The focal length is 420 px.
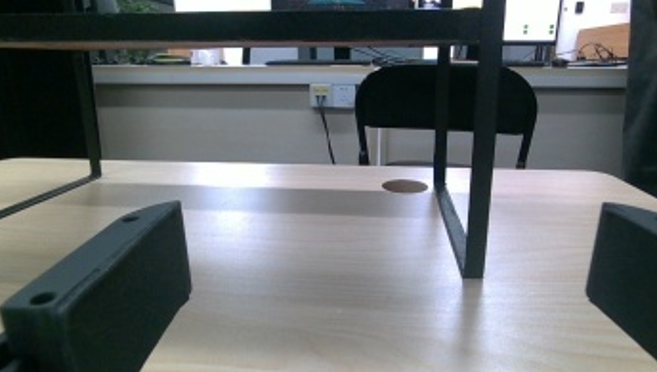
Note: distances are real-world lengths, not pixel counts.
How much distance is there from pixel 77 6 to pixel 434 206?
4.549 ft

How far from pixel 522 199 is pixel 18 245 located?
0.45 meters

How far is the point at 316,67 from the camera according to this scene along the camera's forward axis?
1.52 m

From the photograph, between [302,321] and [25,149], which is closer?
[302,321]

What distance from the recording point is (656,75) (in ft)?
3.66

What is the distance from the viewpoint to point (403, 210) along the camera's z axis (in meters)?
0.39

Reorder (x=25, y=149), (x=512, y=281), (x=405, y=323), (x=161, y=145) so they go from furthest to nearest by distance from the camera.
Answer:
(x=161, y=145) → (x=25, y=149) → (x=512, y=281) → (x=405, y=323)

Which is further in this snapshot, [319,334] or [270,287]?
[270,287]

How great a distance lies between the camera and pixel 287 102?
5.119ft

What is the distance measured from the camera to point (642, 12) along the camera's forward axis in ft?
3.78

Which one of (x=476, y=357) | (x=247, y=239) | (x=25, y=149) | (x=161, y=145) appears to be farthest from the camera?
(x=161, y=145)

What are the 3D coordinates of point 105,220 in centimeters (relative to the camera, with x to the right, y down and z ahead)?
(-20.3, 3.1, 38.8)

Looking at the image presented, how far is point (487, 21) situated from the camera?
0.20 m

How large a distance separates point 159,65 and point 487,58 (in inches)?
63.33

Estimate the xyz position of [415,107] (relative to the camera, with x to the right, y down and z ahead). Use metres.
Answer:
(0.213, -0.191, 1.007)

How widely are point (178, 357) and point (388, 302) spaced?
0.12 metres

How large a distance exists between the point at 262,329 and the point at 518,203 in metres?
0.29

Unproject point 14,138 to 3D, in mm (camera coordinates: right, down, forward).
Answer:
(-1009, -154, 1380)

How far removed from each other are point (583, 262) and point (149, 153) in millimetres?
1684

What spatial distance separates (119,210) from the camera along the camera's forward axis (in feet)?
1.35

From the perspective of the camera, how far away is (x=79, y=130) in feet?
4.47

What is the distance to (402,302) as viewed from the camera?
0.24m

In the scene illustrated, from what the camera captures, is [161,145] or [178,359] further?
[161,145]
